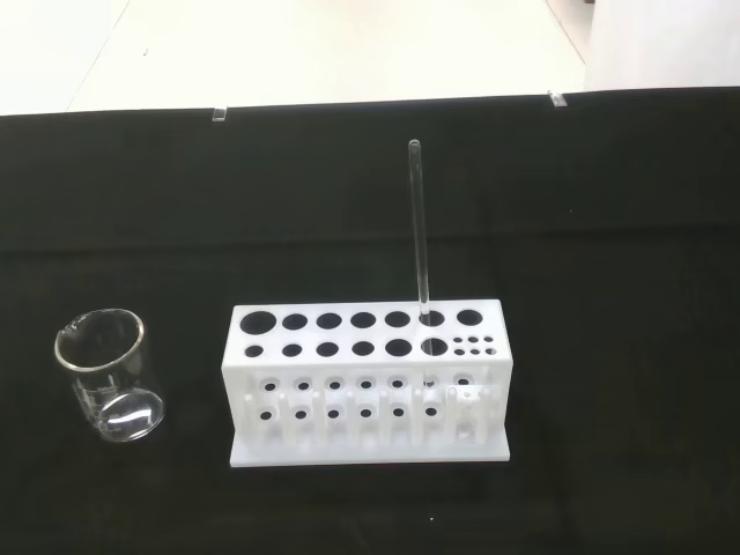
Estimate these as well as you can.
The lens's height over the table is 49.9 centimetres.
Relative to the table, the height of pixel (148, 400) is 2.8 centimetres.
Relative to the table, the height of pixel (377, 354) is 8.7 centimetres.
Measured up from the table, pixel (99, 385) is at 7.2 centimetres.
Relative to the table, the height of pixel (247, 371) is 8.1 centimetres.
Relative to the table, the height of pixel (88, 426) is 0.0 centimetres.
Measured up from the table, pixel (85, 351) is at 7.4 centimetres.
